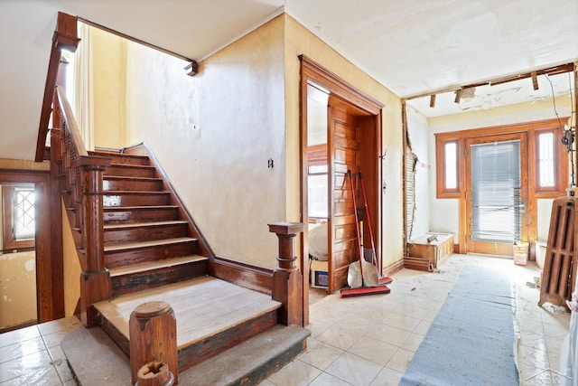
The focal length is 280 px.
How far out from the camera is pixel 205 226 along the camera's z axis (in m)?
2.98

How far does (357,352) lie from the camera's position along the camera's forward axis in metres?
2.05

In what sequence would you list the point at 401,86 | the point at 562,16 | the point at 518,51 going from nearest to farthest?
the point at 562,16, the point at 518,51, the point at 401,86

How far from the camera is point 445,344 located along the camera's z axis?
7.00ft

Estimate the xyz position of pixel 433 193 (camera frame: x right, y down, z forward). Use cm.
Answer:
(295, 0, 568)

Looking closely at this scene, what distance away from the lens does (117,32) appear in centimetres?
251

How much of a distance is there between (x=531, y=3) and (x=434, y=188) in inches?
151

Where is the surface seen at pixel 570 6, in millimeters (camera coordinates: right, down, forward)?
(2320, -1535, 2289)

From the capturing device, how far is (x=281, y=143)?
226 cm

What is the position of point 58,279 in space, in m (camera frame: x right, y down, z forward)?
(-2.67, 1.00, 3.21)

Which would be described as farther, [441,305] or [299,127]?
[441,305]

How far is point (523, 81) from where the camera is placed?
3.92 meters

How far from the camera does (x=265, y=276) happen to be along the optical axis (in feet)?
7.66

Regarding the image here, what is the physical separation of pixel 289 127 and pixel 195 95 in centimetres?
148

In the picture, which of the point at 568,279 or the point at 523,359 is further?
the point at 568,279

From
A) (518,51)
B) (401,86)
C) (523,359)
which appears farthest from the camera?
(401,86)

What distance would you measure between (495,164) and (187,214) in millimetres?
5308

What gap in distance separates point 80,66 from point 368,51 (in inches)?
180

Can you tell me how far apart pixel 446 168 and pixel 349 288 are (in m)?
3.65

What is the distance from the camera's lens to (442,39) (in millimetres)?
2736

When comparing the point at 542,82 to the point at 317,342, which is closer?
the point at 317,342

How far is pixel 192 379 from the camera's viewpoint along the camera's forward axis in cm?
149

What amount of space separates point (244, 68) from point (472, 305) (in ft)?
10.8
